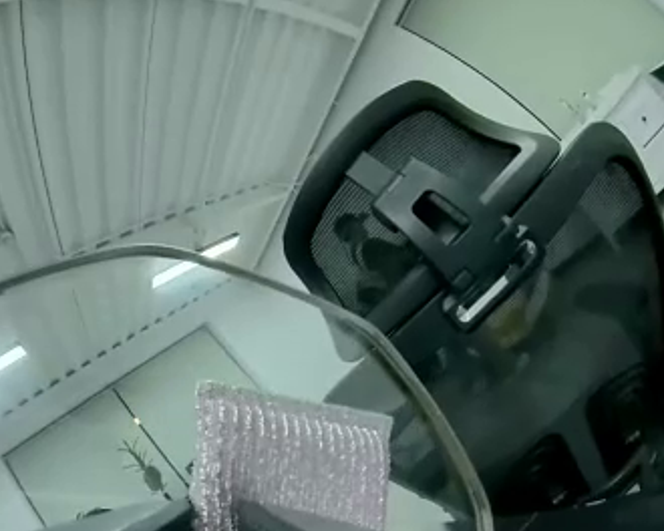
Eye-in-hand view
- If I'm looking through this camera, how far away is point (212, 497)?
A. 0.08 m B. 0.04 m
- A
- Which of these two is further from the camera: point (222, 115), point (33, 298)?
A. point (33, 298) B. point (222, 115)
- B
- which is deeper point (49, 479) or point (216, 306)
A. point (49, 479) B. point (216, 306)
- B
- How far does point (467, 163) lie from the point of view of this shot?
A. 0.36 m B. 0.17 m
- A
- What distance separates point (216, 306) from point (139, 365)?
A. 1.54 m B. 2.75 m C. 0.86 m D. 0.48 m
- A
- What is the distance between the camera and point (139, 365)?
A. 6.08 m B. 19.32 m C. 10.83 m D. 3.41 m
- D
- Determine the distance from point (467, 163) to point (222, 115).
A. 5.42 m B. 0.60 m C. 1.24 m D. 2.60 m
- D
